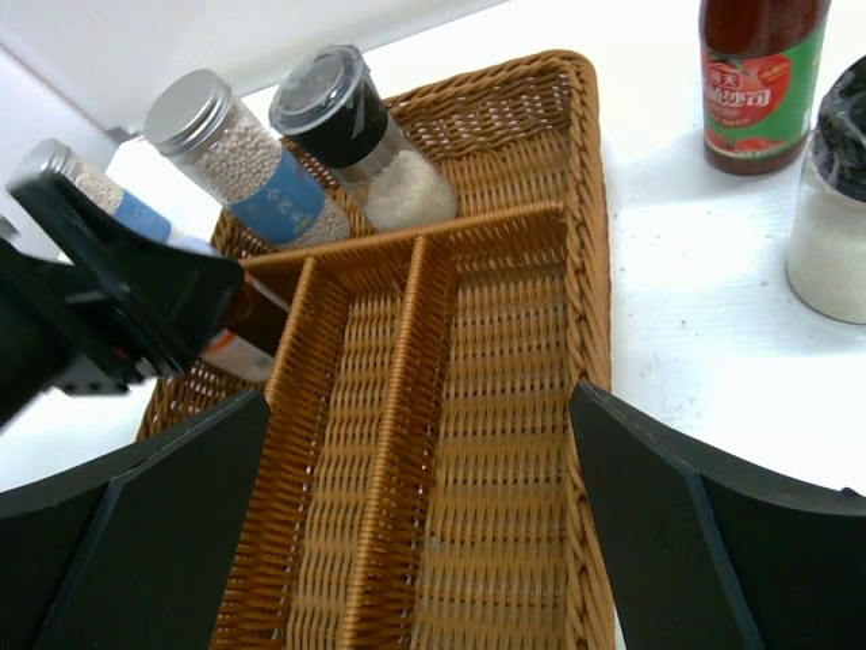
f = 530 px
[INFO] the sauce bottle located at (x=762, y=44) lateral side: right
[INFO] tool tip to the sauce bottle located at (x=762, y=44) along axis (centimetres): 16.6
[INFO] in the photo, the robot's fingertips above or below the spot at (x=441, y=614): above
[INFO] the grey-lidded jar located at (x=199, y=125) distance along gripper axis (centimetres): 20.4
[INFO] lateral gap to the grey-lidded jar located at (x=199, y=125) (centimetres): 12.9 left
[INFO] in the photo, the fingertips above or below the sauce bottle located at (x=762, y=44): below
